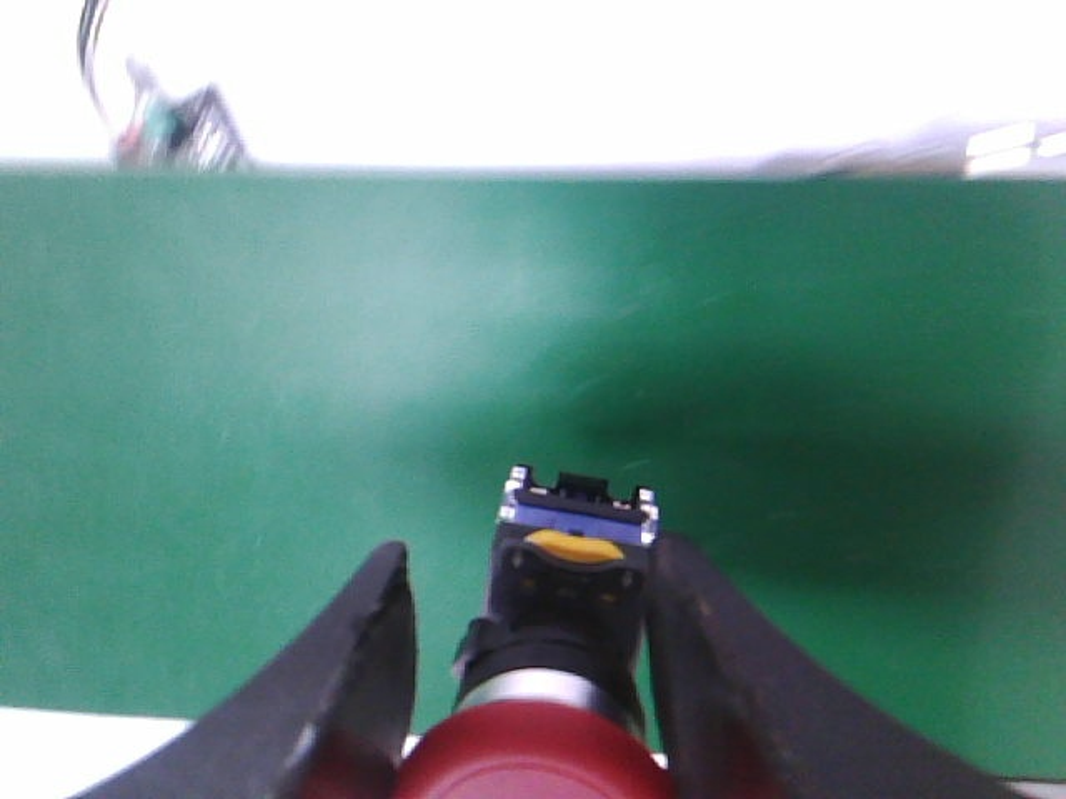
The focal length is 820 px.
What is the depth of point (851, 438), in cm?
19.2
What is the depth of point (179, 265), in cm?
19.5
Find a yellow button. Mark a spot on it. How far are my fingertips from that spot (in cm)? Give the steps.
Where the fingertips would meet: at (548, 605), depth ≈ 11.7 cm
Yellow button: at (568, 548), depth ≈ 11.3 cm
Ahead = object depth - fingertip depth = 11.3 - 11.7 = -0.4 cm
Right of the fingertips ≈ 0.3 cm
Down from the fingertips ≈ -0.9 cm
Straight-line distance = √(ahead² + right² + down²) = √((-0.4)² + 0.3² + (-0.9)²) = 1.0 cm
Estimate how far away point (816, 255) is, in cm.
18.1
